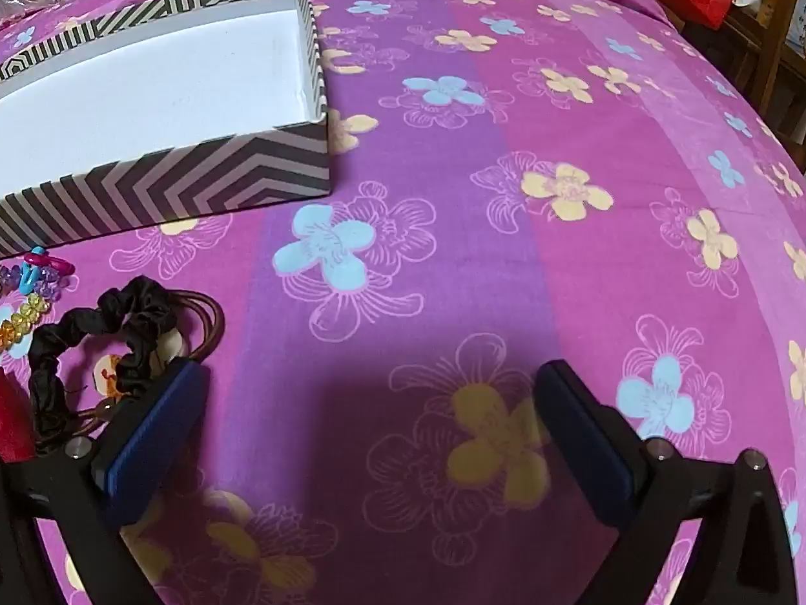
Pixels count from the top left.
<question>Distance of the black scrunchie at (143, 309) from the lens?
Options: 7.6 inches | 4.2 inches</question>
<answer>4.2 inches</answer>
